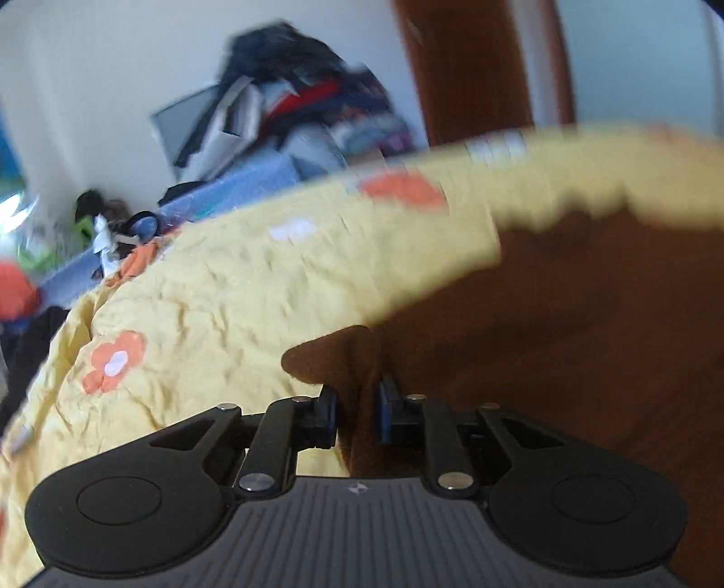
> In this image, which is closer: pixel column 454, row 126 or the brown knit garment at column 566, row 344?
The brown knit garment at column 566, row 344.
> closer to camera: pixel column 268, row 137 or pixel column 416, row 121?
Pixel column 268, row 137.
> closer one? pixel column 359, row 85 / pixel column 204, row 378
Pixel column 204, row 378.
> What's the camera depth reading for pixel column 445, row 45? In m, please.
1.70 m.
> Pixel column 317, row 155: less than 3 m from camera?
Yes.
> what's the real distance pixel column 317, row 155 to pixel column 268, row 137
In m, please.
0.28 m.
